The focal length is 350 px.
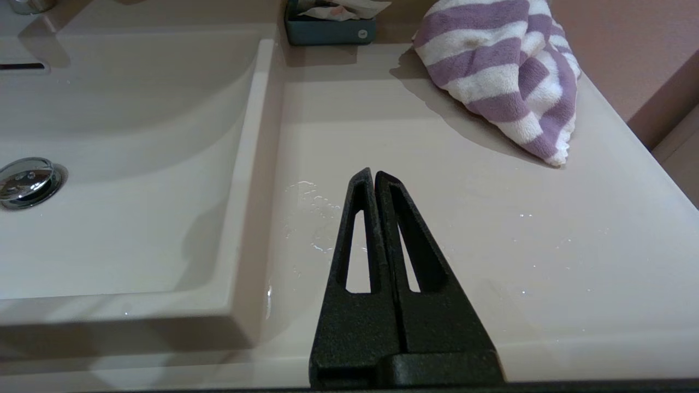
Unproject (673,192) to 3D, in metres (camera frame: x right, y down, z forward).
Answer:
(0.283, -0.005, 0.305)

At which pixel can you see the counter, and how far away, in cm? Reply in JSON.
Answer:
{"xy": [437, 141], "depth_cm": 35.3}

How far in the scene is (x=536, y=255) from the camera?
0.895ft

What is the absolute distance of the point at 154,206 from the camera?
34.5 cm

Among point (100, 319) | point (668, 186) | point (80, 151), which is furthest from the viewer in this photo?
point (80, 151)

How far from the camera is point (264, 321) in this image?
250 millimetres

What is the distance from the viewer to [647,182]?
0.314 metres

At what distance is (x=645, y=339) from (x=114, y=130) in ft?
1.802

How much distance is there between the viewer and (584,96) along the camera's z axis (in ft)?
1.280

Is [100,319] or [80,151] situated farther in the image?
[80,151]

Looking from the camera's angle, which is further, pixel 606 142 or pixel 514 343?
pixel 606 142

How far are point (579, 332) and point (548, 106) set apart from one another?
0.675 ft

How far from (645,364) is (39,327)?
0.370 metres

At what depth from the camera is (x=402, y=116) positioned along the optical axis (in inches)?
14.88

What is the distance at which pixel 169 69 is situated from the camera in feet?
1.273

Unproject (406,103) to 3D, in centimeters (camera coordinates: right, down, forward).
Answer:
(6.1, -10.5, 39.0)

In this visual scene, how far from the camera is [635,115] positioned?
0.580 metres

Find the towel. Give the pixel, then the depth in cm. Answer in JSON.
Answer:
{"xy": [502, 70], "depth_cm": 31.9}

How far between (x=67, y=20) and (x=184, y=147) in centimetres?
22.1
